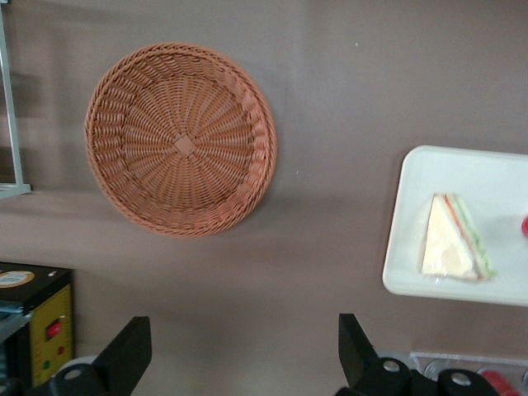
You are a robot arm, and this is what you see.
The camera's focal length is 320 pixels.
finger alignment to the reddish-brown wicker basket seen at (x=180, y=127):
Left by 12.7cm, up by 11.4cm
end effector advance needed to reach the reddish-brown wicker basket seen at (x=180, y=127):
38.3cm
